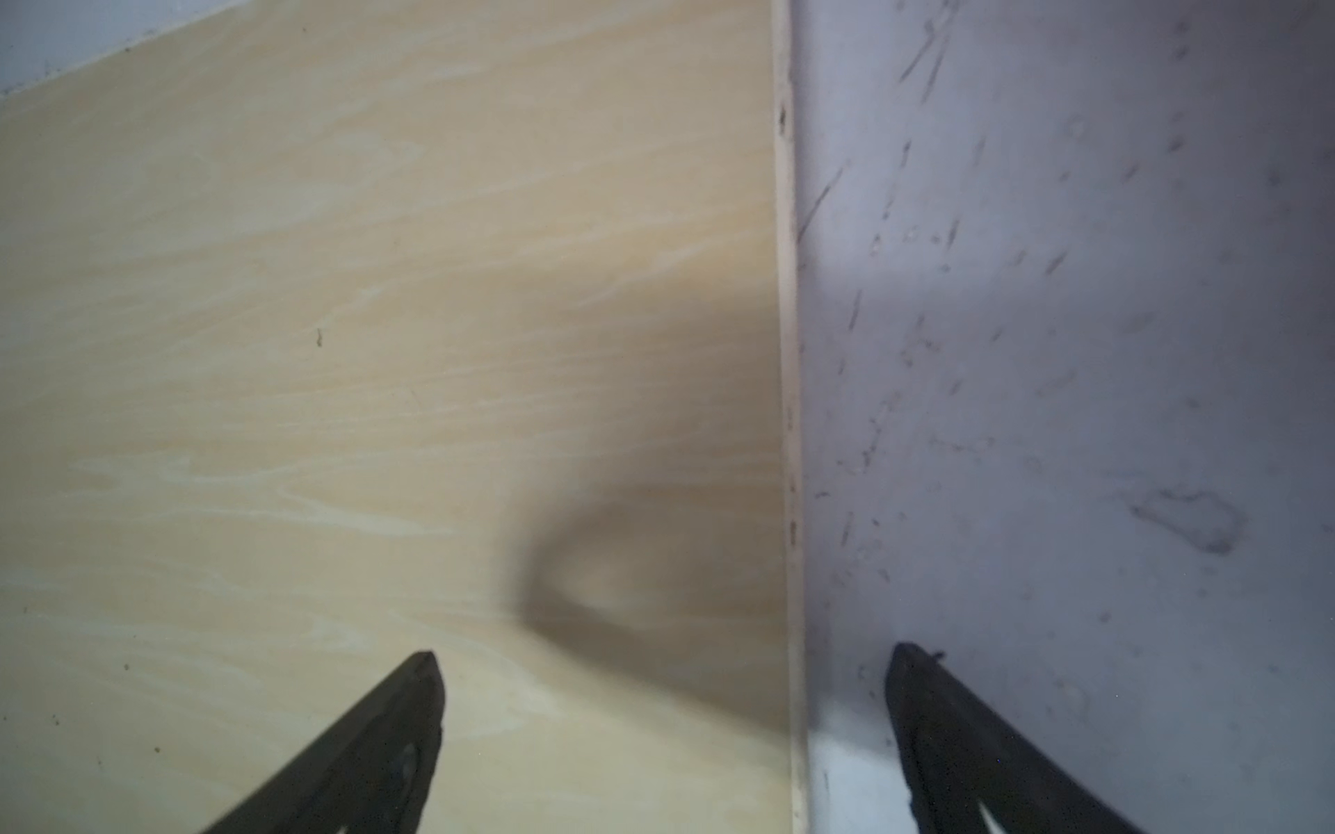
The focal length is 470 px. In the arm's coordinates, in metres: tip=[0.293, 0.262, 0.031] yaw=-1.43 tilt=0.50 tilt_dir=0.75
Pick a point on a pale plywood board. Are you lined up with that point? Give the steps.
Pale plywood board: pixel (391, 299)
Going straight down, the gripper lands at: (681, 633)
Gap right in the image ≈ -0.077 m
Gap up in the image ≈ 0.075 m
Image right, in the arm's axes = (cos(yaw), sin(yaw)) = (cos(-1.43), sin(-1.43)) = (0.140, -0.990)
Image up, in the arm's axes = (-sin(yaw), cos(yaw)) = (0.990, 0.140)
Move = gap right × image right + gap up × image up = -0.077 × (0.140, -0.990) + 0.075 × (0.990, 0.140) = (0.063, 0.087) m
Target = tip + move = (0.293, 0.262) + (0.063, 0.087) = (0.356, 0.349) m
Length of the move = √(0.063² + 0.087²) = 0.107 m
Lined up (within 0.02 m)? 0.107 ≥ 0.02, so no
